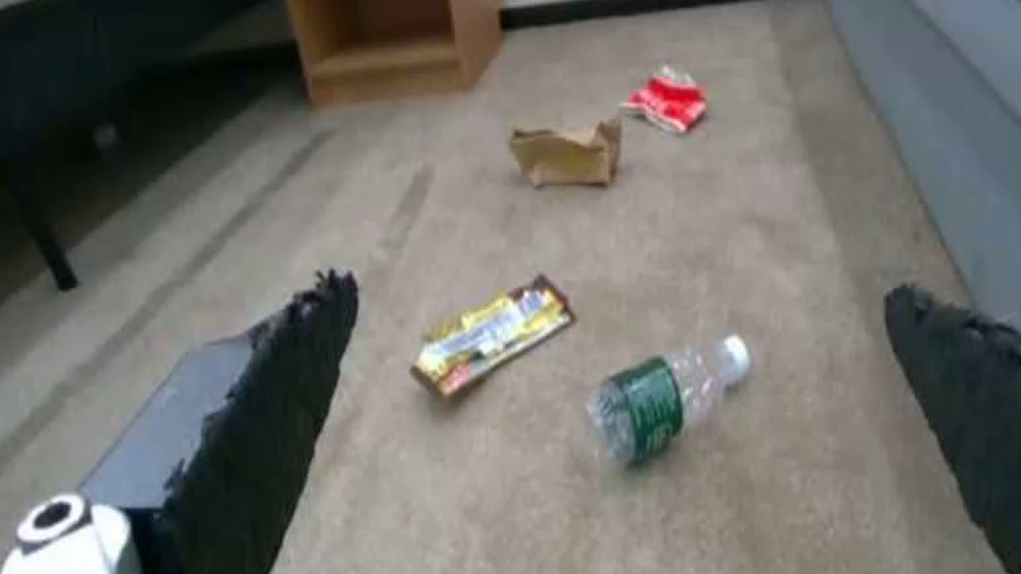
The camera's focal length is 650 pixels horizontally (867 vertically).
<question>Does the green label measure wider than 1 inch across? Answer yes or no.</question>
<answer>Yes.</answer>
<question>If you measured from the camera, would the green label or the red-and-white packet be closer?</question>
<answer>The green label.</answer>
